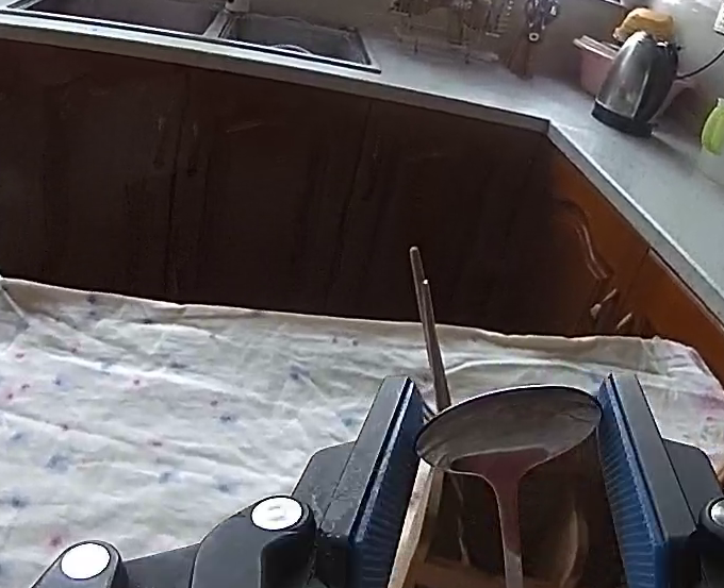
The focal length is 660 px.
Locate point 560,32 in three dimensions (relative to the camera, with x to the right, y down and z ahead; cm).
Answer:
(51.6, -70.3, 160.4)

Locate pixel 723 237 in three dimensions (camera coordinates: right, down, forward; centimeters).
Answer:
(54.7, -8.0, 89.3)

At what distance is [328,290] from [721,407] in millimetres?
946

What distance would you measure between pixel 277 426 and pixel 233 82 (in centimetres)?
83.6

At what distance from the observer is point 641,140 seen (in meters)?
1.311

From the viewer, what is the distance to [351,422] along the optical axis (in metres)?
0.505

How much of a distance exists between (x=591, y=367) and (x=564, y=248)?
0.568m

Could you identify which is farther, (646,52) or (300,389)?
(646,52)

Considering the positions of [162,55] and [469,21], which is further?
[469,21]

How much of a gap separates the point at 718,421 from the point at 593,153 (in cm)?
66.8

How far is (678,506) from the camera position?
75 mm

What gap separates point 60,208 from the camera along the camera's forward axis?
4.085 ft

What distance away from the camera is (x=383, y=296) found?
4.723 feet

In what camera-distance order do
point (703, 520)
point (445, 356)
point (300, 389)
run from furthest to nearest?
point (445, 356), point (300, 389), point (703, 520)

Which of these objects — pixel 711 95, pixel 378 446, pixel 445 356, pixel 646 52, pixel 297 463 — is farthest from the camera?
pixel 711 95

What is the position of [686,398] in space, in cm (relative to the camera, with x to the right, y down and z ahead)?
(31.9, 11.2, 59.8)

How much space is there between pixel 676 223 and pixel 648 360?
35.7cm

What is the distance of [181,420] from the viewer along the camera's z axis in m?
0.467

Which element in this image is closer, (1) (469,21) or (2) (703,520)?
(2) (703,520)

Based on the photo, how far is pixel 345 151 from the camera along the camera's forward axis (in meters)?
1.248

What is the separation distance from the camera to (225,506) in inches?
16.18

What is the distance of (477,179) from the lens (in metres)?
1.300

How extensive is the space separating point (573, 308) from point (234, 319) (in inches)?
28.12
